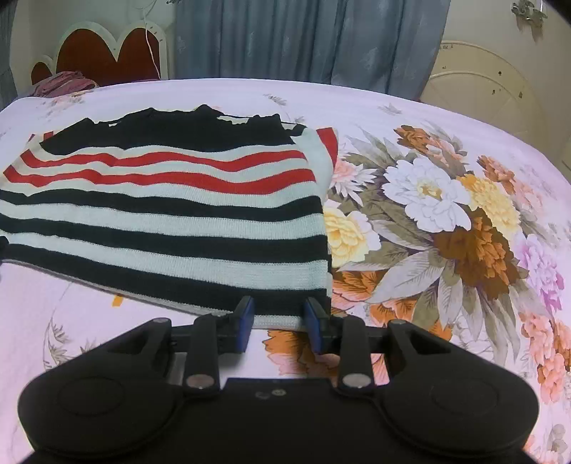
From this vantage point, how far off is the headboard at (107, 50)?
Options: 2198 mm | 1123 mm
1123 mm
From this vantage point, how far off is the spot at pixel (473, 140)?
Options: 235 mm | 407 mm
407 mm
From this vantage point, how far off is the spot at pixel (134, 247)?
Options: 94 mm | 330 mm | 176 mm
176 mm
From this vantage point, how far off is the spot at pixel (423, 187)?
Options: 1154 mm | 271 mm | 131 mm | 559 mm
271 mm
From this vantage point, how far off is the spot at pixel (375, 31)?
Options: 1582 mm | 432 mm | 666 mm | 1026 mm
1026 mm
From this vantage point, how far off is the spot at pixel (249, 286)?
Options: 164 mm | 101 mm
164 mm
